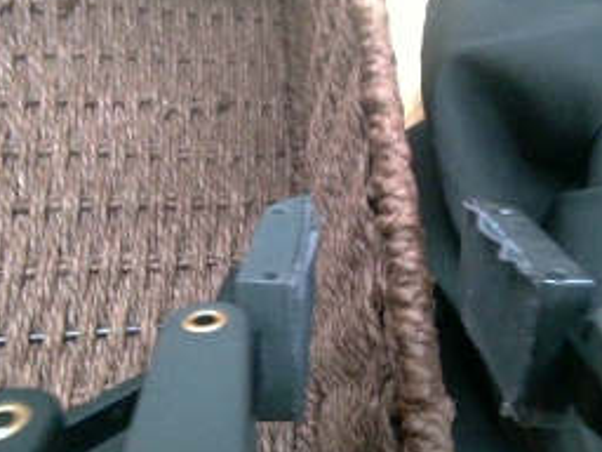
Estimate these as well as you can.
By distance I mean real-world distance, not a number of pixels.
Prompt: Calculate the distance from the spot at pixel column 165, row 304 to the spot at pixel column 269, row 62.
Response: 5.1 inches

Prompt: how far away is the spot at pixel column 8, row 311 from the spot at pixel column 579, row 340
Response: 7.9 inches

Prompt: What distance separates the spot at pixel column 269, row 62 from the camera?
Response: 10.3 inches

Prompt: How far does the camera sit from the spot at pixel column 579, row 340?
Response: 2.9 inches

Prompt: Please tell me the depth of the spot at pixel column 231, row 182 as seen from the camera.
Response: 9.2 inches

